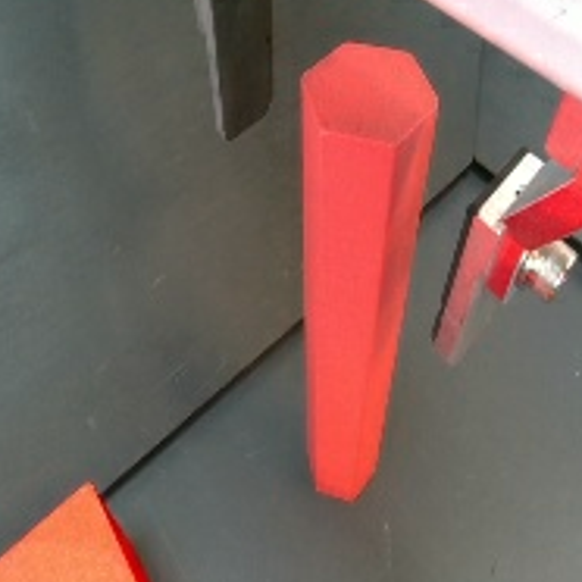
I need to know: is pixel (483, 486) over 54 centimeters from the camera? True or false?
false
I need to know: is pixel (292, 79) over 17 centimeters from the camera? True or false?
true
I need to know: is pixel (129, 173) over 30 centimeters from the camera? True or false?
false
